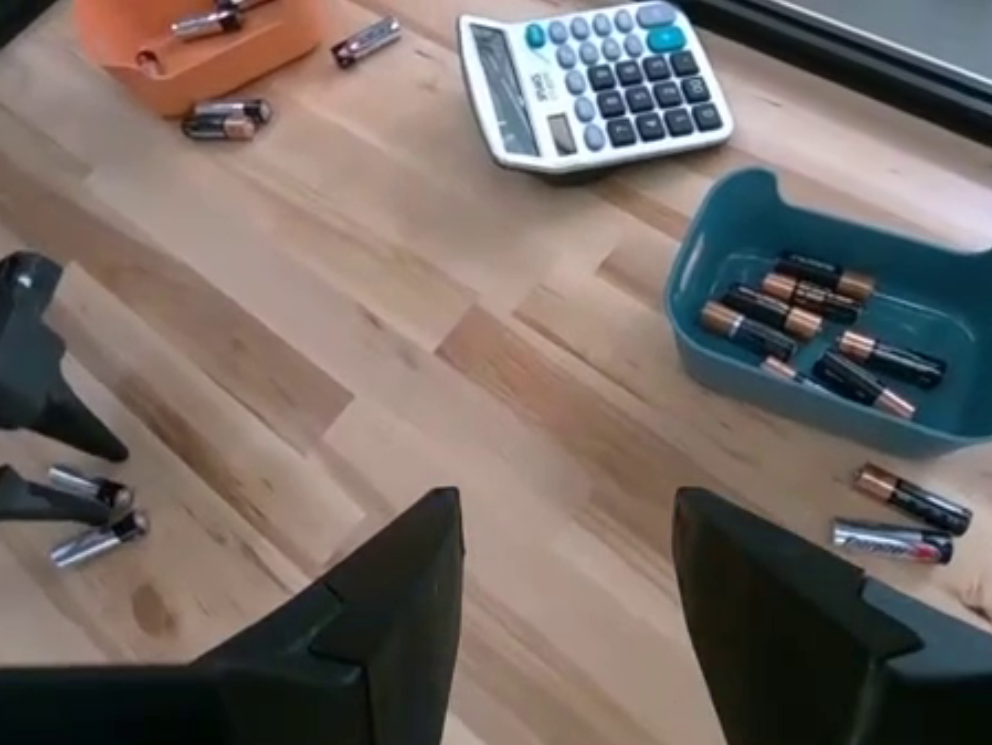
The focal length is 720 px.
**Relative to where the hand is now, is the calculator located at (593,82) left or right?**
That's right.

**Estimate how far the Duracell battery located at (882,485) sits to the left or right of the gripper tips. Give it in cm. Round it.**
Roughly 16 centimetres to the right.

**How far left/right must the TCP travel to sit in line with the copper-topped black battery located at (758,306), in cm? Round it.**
About 12 centimetres to the right, I think.

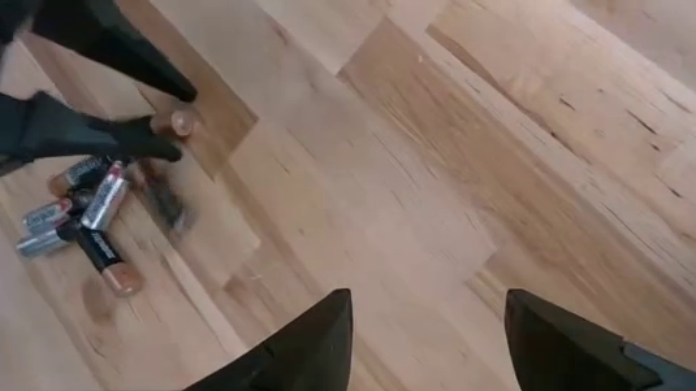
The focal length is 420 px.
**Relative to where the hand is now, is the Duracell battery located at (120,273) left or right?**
That's left.

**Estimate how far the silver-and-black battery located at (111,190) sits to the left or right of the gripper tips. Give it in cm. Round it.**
Roughly 18 centimetres to the left.

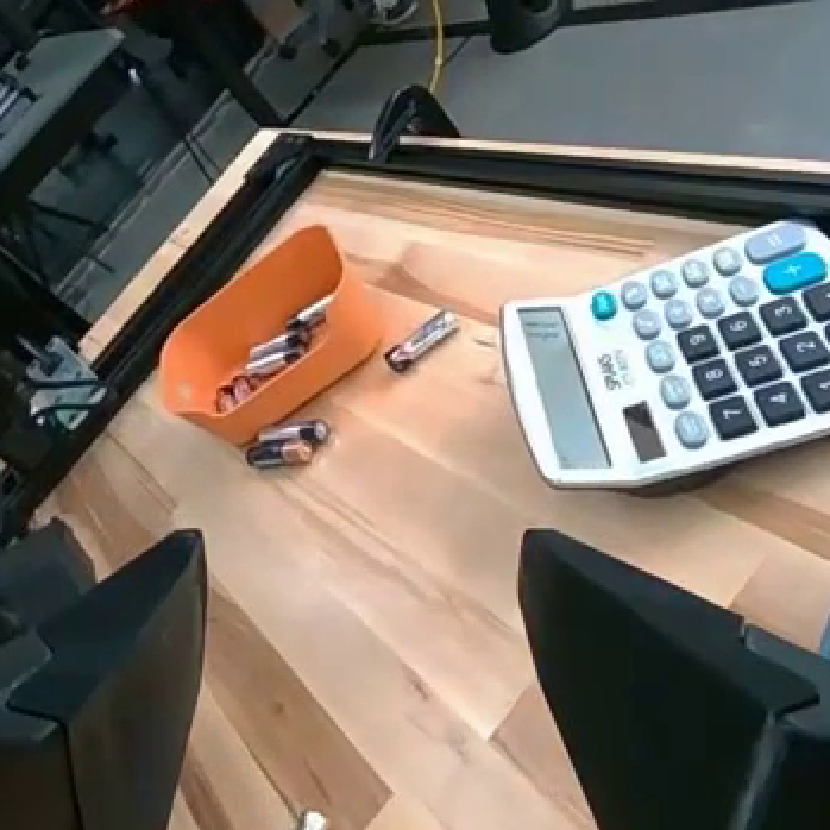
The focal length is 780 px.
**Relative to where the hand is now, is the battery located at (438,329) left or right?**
That's right.

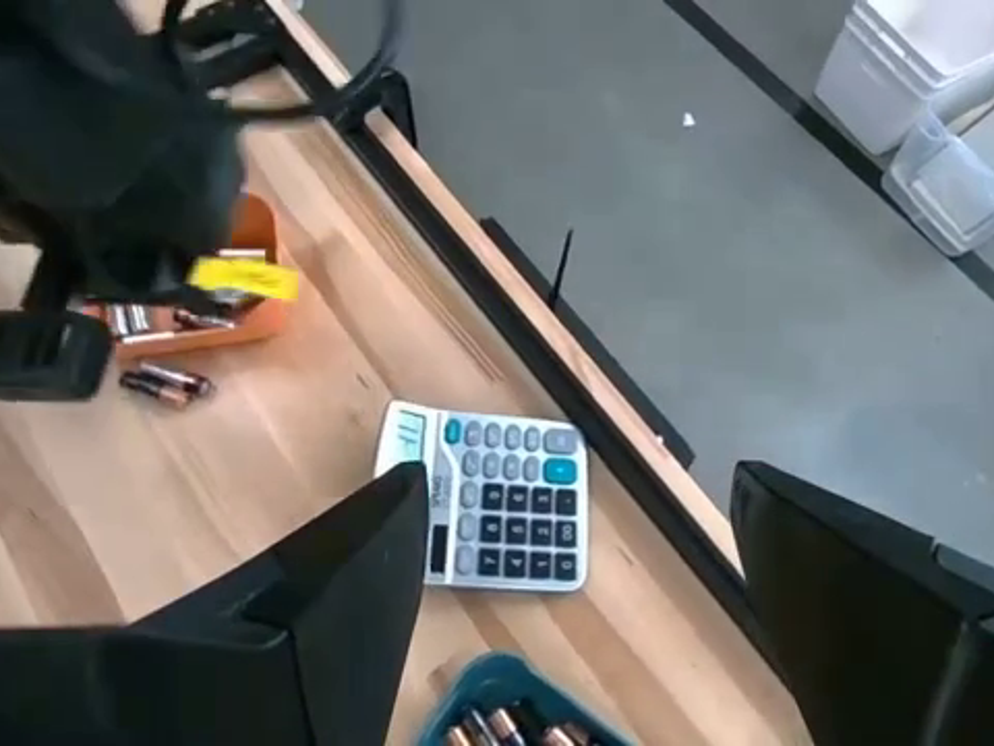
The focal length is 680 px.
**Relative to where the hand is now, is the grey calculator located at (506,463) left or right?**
That's left.

